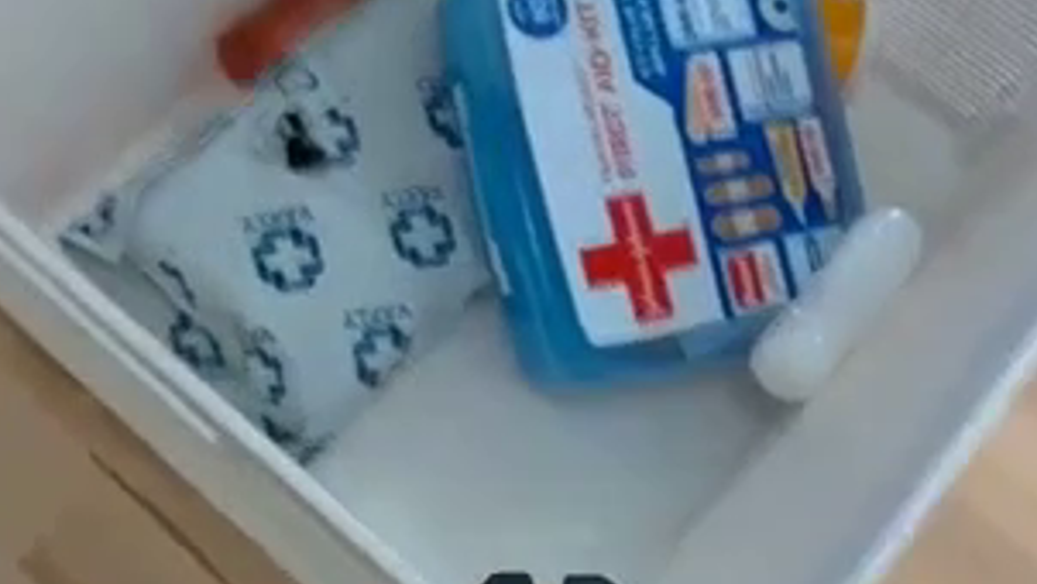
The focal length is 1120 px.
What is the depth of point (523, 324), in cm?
39.3
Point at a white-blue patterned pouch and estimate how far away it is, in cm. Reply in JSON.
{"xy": [286, 249], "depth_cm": 38.5}
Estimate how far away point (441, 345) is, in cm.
42.0
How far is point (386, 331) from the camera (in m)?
0.392
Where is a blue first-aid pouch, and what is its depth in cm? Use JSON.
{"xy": [661, 156], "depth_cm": 38.5}
